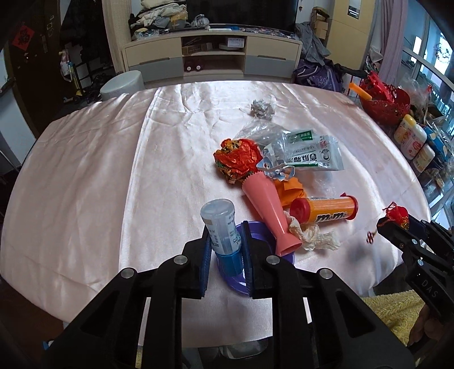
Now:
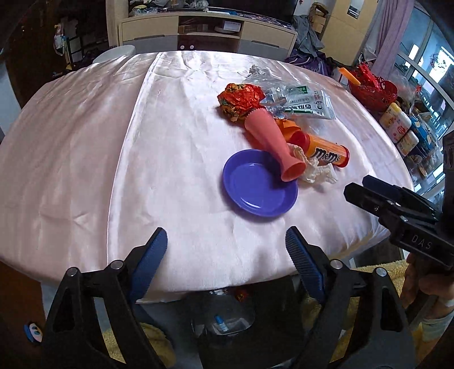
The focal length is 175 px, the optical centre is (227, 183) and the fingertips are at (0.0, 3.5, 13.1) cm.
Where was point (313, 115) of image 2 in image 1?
[319, 167]
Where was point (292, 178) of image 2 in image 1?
[288, 252]
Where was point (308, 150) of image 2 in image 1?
[308, 219]
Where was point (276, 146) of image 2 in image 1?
[272, 223]
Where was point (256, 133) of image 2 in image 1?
[253, 201]
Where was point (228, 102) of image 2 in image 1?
[223, 164]
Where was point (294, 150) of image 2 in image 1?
[290, 229]
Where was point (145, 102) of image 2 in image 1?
[142, 162]
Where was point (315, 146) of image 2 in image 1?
[316, 214]
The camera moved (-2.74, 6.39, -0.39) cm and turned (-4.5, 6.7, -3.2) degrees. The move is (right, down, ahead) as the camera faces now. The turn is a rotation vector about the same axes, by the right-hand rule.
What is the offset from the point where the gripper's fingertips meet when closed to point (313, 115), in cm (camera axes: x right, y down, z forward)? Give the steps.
Same point in image 1: (319, 167)
Lens distortion: too large to triangulate
Depth by eye ≈ 20.2 cm
Right of the camera ≈ 11.6 cm
Down from the camera ≈ -9.1 cm
Offset = (right, down, depth) - fingertips = (11.6, -9.1, 20.2) - (0.0, 3.5, 13.1) = (11.6, -12.6, 7.1) cm
Between the fingers? no
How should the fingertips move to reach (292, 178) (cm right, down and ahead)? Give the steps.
Same point in image 1: (288, 252)
Lens distortion: too large to triangulate
Depth by eye ≈ 16.8 cm
Right of the camera ≈ 6.5 cm
Down from the camera ≈ -0.5 cm
Offset = (right, down, depth) - fingertips = (6.5, -0.5, 16.8) - (0.0, 3.5, 13.1) = (6.5, -4.0, 3.7) cm
Between the fingers? no
